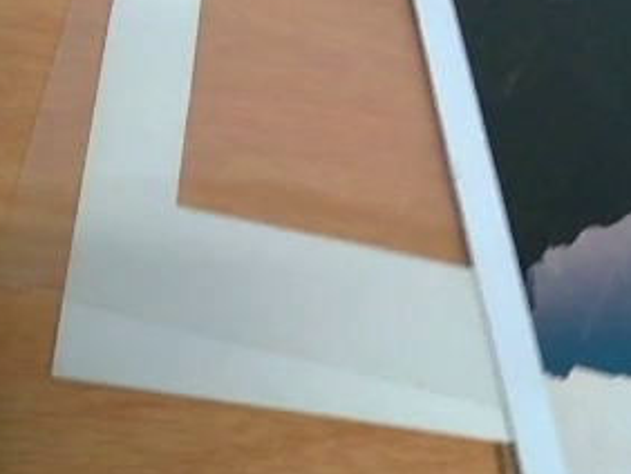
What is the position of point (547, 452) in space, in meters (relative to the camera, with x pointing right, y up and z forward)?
(0.065, -0.061, 0.248)

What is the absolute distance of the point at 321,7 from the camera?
27.4cm

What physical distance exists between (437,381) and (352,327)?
2.8 centimetres

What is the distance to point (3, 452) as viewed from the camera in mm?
188

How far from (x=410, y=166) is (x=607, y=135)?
0.277ft

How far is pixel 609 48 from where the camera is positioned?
325mm

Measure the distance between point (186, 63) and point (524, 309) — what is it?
122 mm

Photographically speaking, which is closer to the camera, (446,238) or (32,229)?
(32,229)

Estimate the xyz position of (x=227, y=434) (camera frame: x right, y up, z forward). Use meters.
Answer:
(-0.021, -0.048, 0.211)

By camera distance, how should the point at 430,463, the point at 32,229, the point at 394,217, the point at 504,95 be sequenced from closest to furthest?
the point at 32,229 < the point at 430,463 < the point at 394,217 < the point at 504,95

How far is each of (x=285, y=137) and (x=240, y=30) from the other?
0.119 feet

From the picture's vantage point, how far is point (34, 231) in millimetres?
209

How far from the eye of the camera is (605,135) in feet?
1.004

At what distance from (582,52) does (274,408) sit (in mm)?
181

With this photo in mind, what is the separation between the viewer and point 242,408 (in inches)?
8.47

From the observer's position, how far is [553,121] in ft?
0.978

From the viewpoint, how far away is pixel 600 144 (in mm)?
304

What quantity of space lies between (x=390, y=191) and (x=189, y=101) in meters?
0.064

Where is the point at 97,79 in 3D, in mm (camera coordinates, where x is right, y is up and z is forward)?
(-58, 42, 232)

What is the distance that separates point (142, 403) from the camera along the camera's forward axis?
0.672 ft

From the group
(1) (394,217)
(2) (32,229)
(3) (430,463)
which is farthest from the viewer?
(1) (394,217)

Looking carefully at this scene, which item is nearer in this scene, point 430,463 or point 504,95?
point 430,463

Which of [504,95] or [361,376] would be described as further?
[504,95]
